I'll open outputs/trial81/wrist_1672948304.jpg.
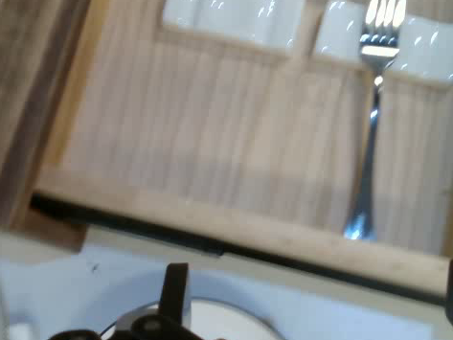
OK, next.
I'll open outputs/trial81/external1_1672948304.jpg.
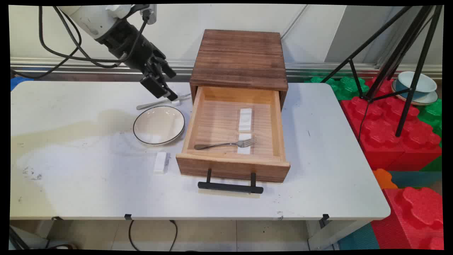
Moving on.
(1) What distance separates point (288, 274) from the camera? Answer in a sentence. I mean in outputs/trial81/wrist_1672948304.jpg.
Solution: The camera depth at point (288, 274) is 0.439 m.
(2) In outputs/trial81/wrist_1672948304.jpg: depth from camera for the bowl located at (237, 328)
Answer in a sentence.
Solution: The z-distance from the camera to the bowl located at (237, 328) is 0.410 m.
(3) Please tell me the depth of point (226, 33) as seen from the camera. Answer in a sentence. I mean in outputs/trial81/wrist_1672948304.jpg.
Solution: Along the camera's viewing axis, point (226, 33) is 0.443 m out.
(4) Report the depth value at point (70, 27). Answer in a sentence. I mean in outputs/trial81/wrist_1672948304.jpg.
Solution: The distance from the camera to point (70, 27) is 0.344 m.
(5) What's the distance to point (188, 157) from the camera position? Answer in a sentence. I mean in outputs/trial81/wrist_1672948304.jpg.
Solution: Judging by eye, point (188, 157) is 0.442 m from the camera.
